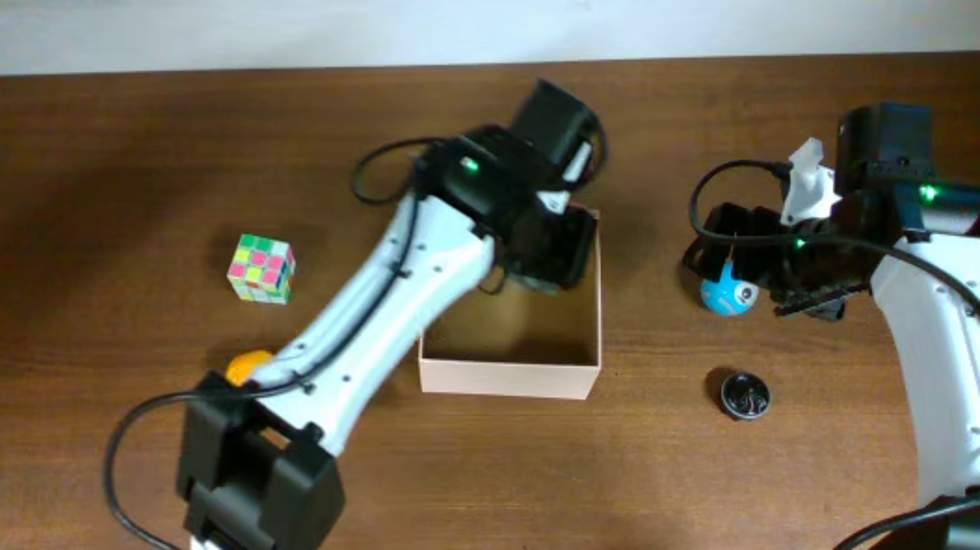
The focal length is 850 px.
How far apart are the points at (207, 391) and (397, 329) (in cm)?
11.6
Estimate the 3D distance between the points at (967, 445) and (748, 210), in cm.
31.8
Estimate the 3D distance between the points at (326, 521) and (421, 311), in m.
0.146
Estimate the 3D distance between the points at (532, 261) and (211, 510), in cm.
34.2
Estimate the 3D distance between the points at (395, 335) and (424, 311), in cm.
3.2
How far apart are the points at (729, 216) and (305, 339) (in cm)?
40.6
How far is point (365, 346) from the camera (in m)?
0.505
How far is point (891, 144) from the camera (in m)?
0.606
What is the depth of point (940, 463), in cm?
46.1
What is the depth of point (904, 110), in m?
0.609
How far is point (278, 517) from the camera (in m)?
0.490
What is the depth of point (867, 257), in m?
0.568
